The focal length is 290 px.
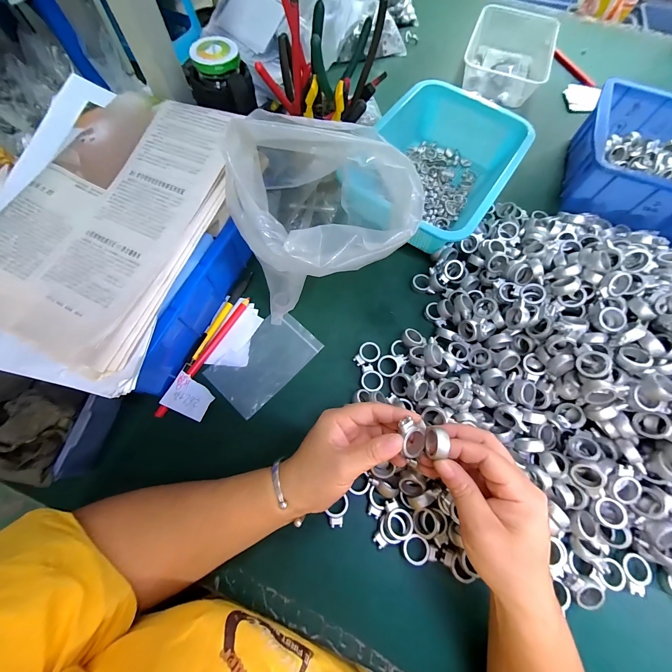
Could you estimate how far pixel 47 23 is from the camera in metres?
1.049

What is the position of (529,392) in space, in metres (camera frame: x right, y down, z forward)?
(0.211, 0.062, 0.314)

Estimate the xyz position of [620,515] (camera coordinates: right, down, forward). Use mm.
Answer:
(269, 170, 273)

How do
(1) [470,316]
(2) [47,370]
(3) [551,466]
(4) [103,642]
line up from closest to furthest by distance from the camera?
1. (4) [103,642]
2. (2) [47,370]
3. (3) [551,466]
4. (1) [470,316]

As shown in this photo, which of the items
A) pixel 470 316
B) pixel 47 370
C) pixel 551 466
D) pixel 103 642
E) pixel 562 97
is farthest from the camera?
pixel 562 97

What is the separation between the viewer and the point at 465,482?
0.730 feet

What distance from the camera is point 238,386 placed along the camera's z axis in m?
0.341

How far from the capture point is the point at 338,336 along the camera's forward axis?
1.214 ft

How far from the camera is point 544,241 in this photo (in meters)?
0.362

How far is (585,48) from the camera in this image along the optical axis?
1.972ft

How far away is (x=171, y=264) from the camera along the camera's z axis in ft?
0.869

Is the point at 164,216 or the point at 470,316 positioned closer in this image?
the point at 164,216

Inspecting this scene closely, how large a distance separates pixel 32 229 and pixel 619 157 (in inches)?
30.44

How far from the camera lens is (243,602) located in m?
0.267

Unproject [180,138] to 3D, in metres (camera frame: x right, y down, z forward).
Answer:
(-0.156, -0.198, 0.290)

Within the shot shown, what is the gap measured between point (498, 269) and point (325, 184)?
9.83 inches

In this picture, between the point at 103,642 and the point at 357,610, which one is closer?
the point at 103,642

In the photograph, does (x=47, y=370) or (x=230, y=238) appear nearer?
(x=47, y=370)

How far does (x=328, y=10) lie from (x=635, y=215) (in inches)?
20.53

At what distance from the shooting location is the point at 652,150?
0.446 metres

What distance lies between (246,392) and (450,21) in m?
0.852

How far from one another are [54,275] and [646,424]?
23.17 inches

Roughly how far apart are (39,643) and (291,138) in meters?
0.371
